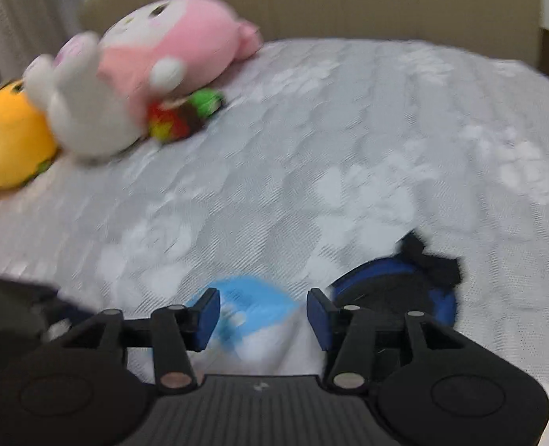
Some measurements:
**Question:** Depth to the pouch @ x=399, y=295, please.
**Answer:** Maybe 19.0 cm.

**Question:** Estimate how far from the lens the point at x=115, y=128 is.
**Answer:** Roughly 37.4 cm from the viewpoint.

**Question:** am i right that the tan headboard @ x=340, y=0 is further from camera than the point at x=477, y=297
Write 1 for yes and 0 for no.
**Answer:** 1

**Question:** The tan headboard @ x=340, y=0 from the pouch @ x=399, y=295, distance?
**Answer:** Around 67.1 cm, point to point.

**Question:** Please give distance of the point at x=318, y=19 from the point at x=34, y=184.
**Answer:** 74.4 cm

